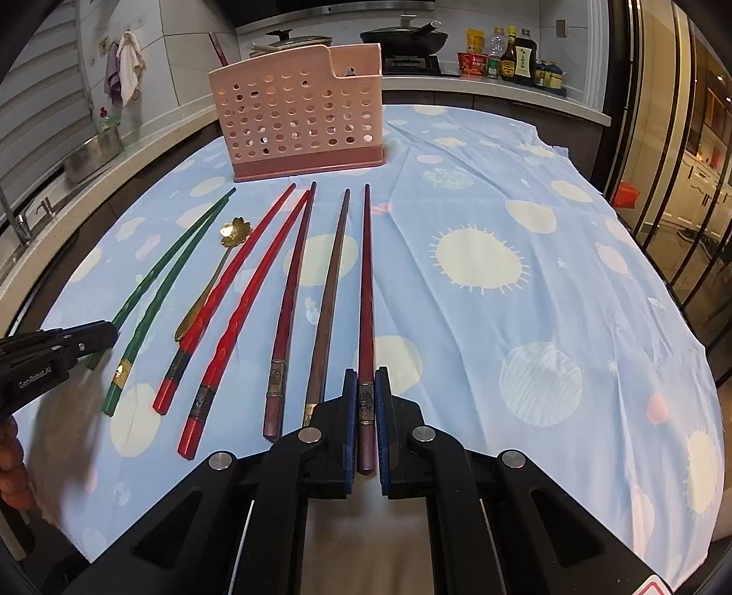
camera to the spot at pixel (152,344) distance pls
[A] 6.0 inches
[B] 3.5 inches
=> [A] 6.0 inches
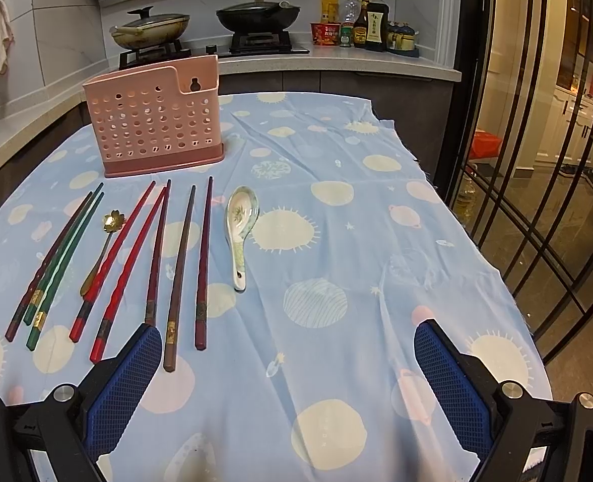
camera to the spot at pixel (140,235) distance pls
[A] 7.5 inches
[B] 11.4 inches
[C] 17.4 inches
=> [B] 11.4 inches
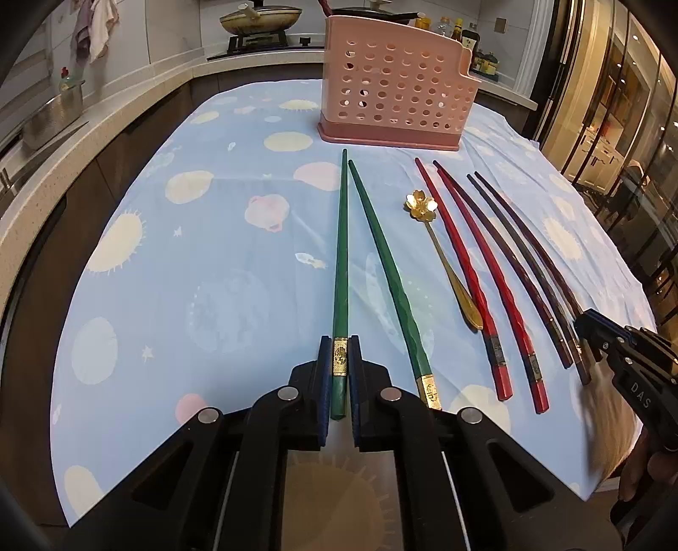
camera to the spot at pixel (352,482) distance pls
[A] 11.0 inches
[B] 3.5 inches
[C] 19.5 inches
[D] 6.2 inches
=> [B] 3.5 inches
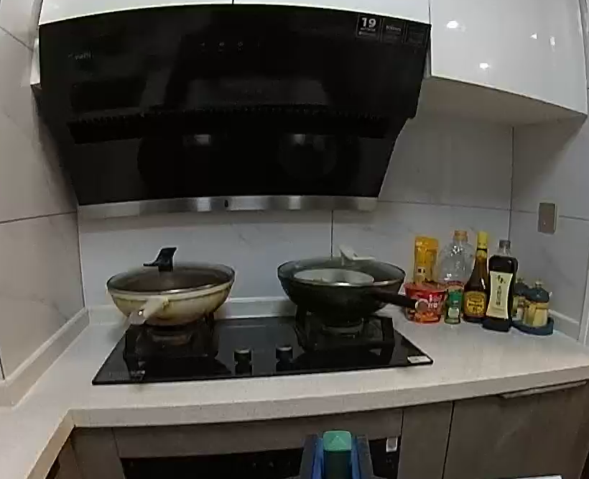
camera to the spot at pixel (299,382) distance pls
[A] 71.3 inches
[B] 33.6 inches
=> [B] 33.6 inches
